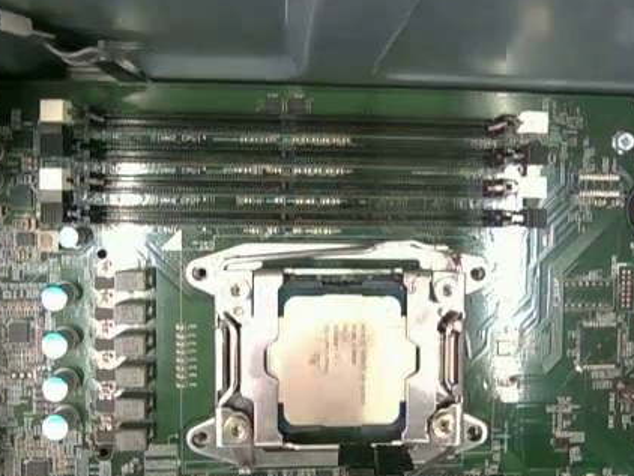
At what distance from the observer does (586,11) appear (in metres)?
0.133

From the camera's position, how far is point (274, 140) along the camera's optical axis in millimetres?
199

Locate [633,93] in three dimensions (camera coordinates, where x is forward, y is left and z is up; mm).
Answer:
(205, -112, 51)

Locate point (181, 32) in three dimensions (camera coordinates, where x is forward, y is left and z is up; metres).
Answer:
(0.165, 0.037, 0.057)

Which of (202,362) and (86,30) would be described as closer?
(86,30)

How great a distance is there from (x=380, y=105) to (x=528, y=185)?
0.181ft

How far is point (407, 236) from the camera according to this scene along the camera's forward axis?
0.203 meters

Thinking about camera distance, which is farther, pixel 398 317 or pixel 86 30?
pixel 398 317

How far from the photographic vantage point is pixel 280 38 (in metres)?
0.166

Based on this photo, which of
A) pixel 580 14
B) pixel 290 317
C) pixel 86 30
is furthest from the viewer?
pixel 290 317

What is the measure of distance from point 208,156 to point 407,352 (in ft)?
0.305

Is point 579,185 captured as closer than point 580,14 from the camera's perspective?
No

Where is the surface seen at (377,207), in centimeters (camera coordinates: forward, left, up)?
(20.2, -2.1, 1.0)

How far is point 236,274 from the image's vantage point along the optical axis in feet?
0.649

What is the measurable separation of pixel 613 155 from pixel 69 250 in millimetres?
190

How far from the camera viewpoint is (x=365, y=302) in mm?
195

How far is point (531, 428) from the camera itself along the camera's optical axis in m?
0.208

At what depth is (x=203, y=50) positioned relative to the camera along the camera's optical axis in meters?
0.182

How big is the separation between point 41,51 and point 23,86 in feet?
0.090

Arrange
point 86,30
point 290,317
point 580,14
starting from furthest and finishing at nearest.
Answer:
point 290,317, point 86,30, point 580,14

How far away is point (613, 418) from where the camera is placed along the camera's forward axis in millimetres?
210

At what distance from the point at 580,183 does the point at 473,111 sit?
0.153 feet

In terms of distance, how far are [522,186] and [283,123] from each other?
8.1 cm
